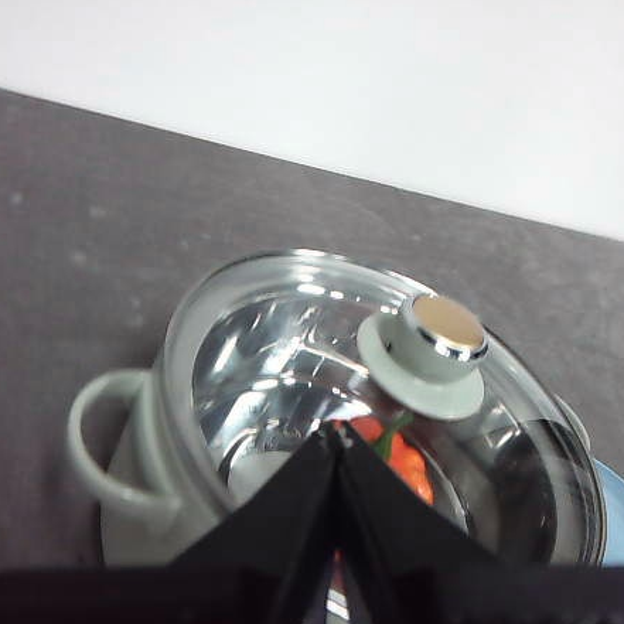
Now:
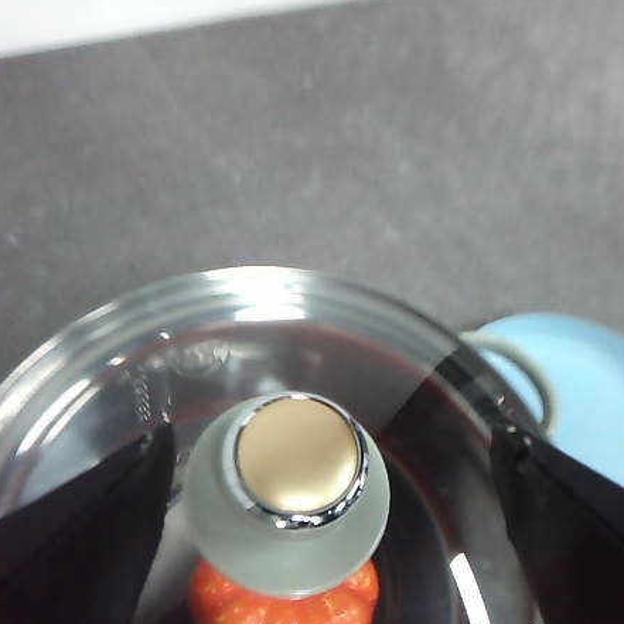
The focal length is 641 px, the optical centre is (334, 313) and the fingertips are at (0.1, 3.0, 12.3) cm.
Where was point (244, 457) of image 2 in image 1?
[417, 308]
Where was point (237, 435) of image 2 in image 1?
[412, 300]
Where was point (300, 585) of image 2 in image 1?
[438, 406]
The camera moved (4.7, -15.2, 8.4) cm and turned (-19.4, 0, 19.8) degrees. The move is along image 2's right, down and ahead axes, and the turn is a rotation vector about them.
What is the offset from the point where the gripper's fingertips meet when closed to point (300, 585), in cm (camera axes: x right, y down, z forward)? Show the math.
Same point in image 1: (438, 406)
Lens distortion: small
Without the rotation = (438, 406) rotated by (19.4, 0, -19.8) degrees = (428, 149)
Disparity in y = 149 - 585 = -436 px
Pixels from centre = 149 - 313 = -164 px
Depth = (focal length * move down - pixels from centre * move ahead) / disparity = (641 * (-15.2) - (-164) * 8.4) / (-436) = (-9743.2 - (-1377.6)) / (-436) = -8365.6 / (-436) = 19.2 cm
Right of the camera = (x - centre x) * depth / focal length = (300 - 334) * 19.2 / 641 = -1.0 cm
Down from the camera = (y - centre y) * depth / focal length = (585 - 313) * 19.2 / 641 = 8.1 cm
Offset = (right, down, depth) - fingertips = (-1.0, 8.1, 19.2) - (0.1, 3.0, 12.3) = (-1.1, 5.1, 6.9) cm
Between the fingers? no
